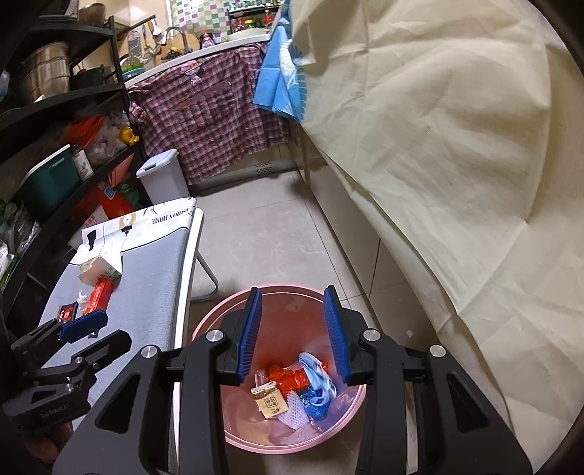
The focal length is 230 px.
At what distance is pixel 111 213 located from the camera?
744 millimetres

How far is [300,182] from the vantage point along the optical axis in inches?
46.68

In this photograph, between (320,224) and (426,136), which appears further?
(320,224)

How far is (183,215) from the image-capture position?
0.468m

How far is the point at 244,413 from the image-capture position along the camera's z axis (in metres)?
0.344

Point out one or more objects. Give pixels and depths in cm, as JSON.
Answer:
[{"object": "cream cloth", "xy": [456, 145], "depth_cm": 9.8}, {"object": "white lidded bin", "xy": [162, 177], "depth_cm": 92.9}, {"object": "small carton", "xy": [269, 403], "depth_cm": 36.0}, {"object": "open milk carton", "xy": [100, 272], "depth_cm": 31.5}, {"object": "grey table", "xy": [145, 303], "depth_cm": 29.5}, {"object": "blue face mask", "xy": [316, 369], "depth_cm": 40.3}]

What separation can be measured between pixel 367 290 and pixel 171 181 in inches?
38.94

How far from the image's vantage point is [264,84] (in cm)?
67.8

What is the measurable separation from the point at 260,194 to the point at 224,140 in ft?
1.186

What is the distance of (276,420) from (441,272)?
1.460ft

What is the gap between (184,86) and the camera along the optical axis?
0.840 m

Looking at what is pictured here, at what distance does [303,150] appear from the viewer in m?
0.847

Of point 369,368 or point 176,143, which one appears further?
point 176,143

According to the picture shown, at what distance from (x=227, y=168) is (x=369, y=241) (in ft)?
3.431

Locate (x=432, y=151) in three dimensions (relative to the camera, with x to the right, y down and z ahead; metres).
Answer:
(0.094, -0.059, 0.120)

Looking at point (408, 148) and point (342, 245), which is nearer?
point (408, 148)

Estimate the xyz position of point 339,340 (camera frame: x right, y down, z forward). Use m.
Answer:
(0.019, 0.040, 0.080)

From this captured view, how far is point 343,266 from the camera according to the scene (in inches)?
28.43
